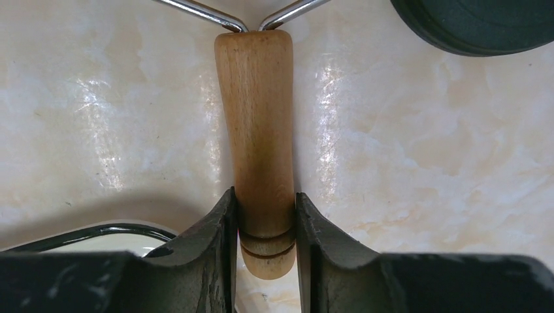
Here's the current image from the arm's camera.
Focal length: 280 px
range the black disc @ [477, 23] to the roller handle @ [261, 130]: 9.5 cm
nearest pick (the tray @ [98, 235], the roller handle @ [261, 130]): the roller handle
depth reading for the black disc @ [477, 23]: 10.9 cm
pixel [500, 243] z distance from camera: 17.4 cm
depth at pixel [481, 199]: 16.0 cm
